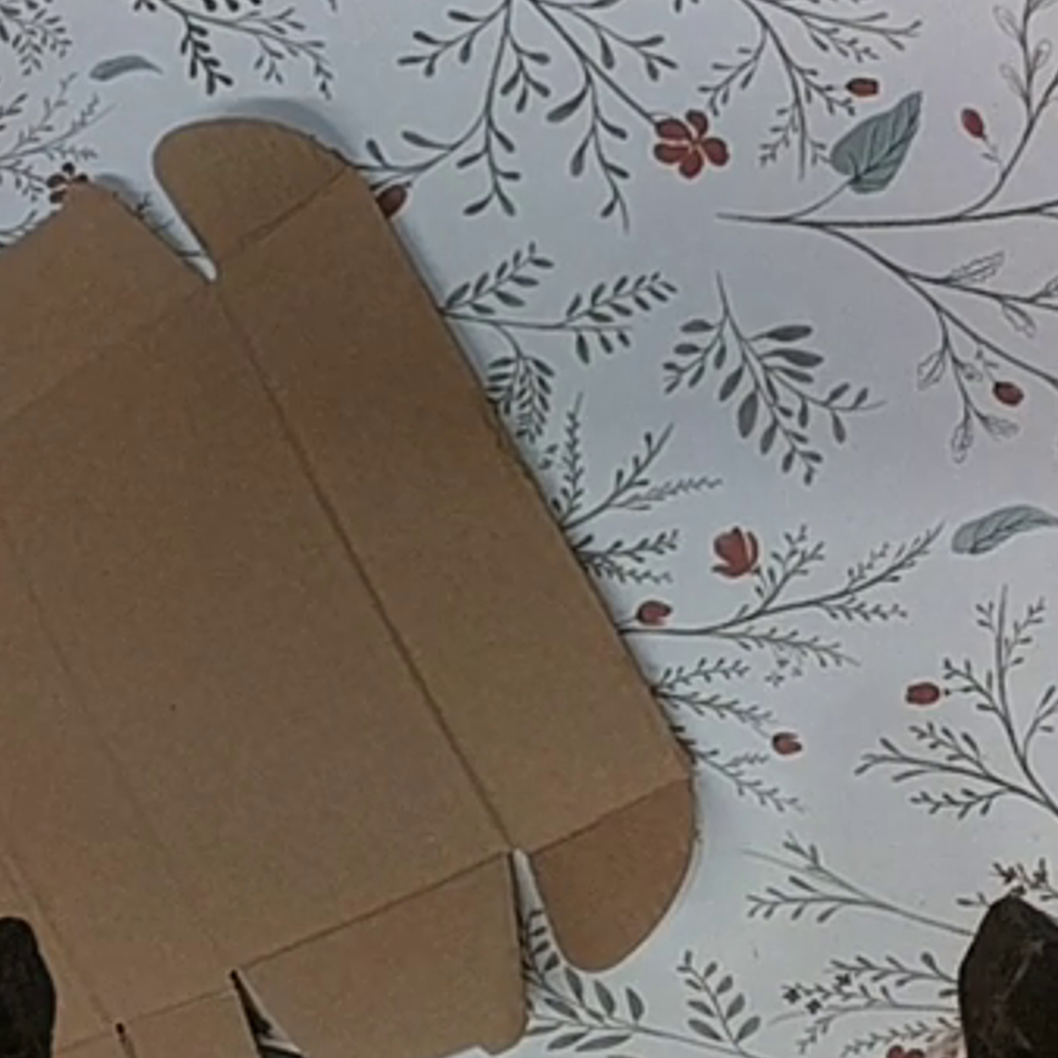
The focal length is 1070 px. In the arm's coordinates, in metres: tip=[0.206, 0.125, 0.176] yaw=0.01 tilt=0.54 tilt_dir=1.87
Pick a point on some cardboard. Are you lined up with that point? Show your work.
Cardboard: at (208, 668)
Going straight down, the gripper lands at: (617, 704)
Error right in the picture ≈ -0.108 m
Error up in the picture ≈ 0.008 m
Picture right, in the arm's axes = (cos(yaw), sin(yaw)) = (cos(0.01), sin(0.01)) = (1.000, 0.010)
Picture up, in the arm's axes = (-sin(yaw), cos(yaw)) = (-0.010, 1.000)
Move = error right × picture right + error up × picture up = -0.108 × (1.000, 0.010) + 0.008 × (-0.010, 1.000) = (-0.108, 0.007) m
Target = tip + move = (0.206, 0.125) + (-0.108, 0.007) = (0.098, 0.132) m
Distance to move = √((-0.108)² + 0.007²) = 0.108 m
Lined up (within 0.02 m)? 0.108 ≥ 0.02, so no
